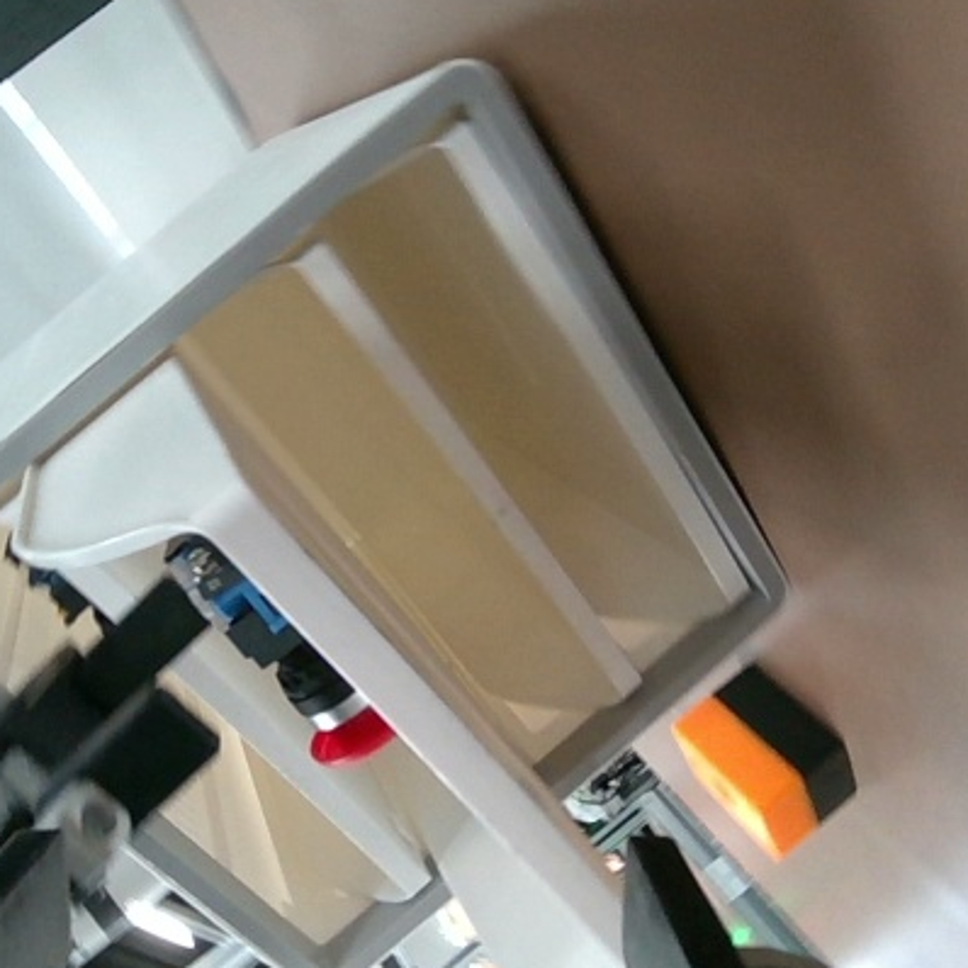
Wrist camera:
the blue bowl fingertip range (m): No blue bowl in view
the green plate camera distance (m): Can't see any green plate
